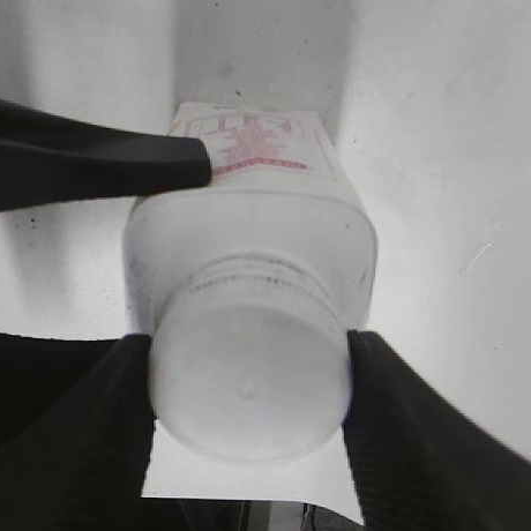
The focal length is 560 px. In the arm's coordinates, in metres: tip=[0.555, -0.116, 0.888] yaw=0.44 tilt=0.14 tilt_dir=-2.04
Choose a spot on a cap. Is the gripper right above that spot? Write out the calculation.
Cap: at (248, 387)
Going straight down, the gripper lands at: (251, 375)
Gap right in the image: about 0.002 m
Gap up in the image: about 0.011 m, after correcting for the viewing angle (in raw pixels, the point is below the landing spot)
Image right, in the arm's axes = (cos(yaw), sin(yaw)) = (cos(0.44), sin(0.44)) = (0.905, 0.426)
Image up, in the arm's axes = (-sin(yaw), cos(yaw)) = (-0.426, 0.905)
Move = gap right * image right + gap up * image up = 0.002 * (0.905, 0.426) + 0.011 * (-0.426, 0.905) = (-0.003, 0.011) m
New position = tip + move = (0.555, -0.116) + (-0.003, 0.011) = (0.552, -0.105) m
Distance to move = sqrt((-0.003)^2 + 0.011^2) = 0.011 m
Lined up (within 0.02 m)? 0.011 < 0.02, so yes
